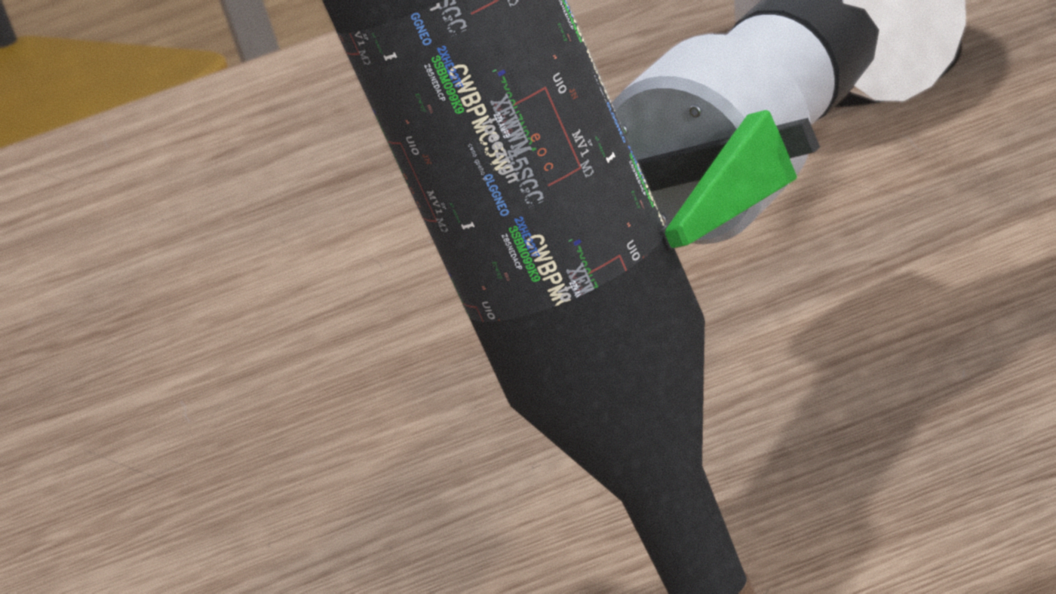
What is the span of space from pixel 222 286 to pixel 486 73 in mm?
519

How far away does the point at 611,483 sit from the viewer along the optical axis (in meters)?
0.920

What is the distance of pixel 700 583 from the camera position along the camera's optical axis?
3.057 feet

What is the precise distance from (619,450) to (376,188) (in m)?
0.523

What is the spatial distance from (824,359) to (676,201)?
0.162 metres

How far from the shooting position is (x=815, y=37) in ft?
3.383

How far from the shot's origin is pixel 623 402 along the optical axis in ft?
2.917

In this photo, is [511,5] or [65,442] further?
[65,442]

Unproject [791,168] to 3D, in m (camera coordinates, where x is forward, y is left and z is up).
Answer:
(0.946, -0.096, 0.047)

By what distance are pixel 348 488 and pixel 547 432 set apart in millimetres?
242

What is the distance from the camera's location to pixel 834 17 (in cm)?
104.5

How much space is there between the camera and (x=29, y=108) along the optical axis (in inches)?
118.57

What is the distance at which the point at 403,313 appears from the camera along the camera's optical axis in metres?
1.264

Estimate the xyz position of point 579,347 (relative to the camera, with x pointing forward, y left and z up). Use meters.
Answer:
(0.881, -0.017, -0.017)

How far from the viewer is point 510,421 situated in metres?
1.146

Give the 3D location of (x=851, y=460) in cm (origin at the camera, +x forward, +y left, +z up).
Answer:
(104.5, -13.0, -6.6)

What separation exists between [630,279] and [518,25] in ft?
0.312

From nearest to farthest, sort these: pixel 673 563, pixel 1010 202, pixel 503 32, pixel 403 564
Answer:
pixel 503 32 < pixel 673 563 < pixel 403 564 < pixel 1010 202

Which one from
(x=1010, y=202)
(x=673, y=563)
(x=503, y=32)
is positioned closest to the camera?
(x=503, y=32)

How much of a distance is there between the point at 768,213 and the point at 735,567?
346 mm

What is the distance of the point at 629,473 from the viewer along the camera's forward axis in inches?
35.90

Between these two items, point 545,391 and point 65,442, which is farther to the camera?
point 65,442

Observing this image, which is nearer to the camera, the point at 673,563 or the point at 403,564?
the point at 673,563
